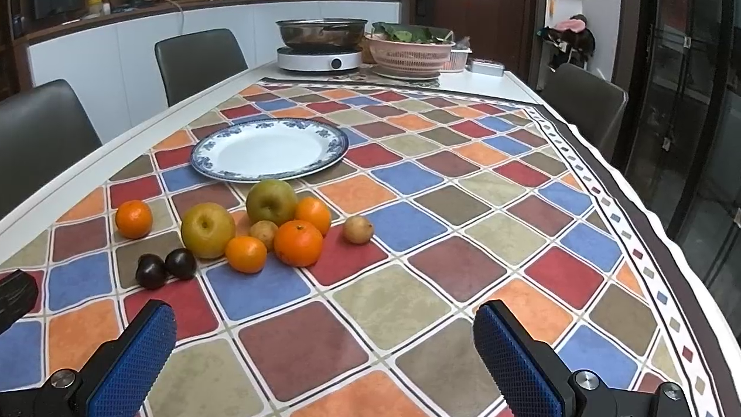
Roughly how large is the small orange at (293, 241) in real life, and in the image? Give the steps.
Physical size ≈ 3.9 cm
Opposite edges: (274, 237), (321, 249)
Size in pixels = √((321 - 274)² + (249 - 237)²) = 49 px
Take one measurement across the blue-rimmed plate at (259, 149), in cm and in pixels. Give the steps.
Physical size ≈ 21.6 cm
Opposite edges: (191, 156), (348, 142)
Size in pixels = √((348 - 191)² + (156 - 142)²) = 158 px
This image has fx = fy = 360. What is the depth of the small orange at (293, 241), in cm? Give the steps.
Distance = focal length · physical size / size in pixels = 360 · 3.9 / 49 = 28.7 cm
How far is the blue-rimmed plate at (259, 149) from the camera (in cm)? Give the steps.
Distance = focal length · physical size / size in pixels = 360 · 21.6 / 158 = 49.2 cm
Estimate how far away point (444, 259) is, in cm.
30.0
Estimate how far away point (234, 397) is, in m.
0.19
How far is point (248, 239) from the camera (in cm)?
28.6
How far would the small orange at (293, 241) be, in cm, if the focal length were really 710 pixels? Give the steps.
Distance = focal length · physical size / size in pixels = 710 · 3.9 / 49 = 56.5 cm
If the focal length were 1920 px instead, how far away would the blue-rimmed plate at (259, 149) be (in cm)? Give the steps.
Distance = focal length · physical size / size in pixels = 1920 · 21.6 / 158 = 262.5 cm
